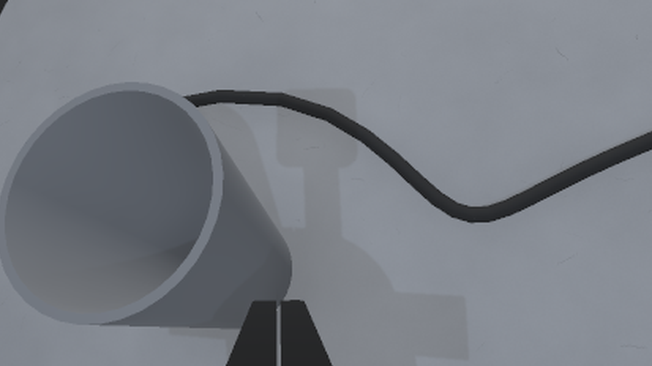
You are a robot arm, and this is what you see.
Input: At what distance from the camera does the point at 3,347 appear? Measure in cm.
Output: ~29.2 cm
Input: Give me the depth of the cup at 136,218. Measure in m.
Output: ~0.241 m
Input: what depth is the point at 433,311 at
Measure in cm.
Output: ~25.6 cm
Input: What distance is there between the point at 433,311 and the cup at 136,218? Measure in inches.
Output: ~5.0 in
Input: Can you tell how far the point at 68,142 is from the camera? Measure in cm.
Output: ~19.6 cm
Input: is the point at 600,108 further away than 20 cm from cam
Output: Yes
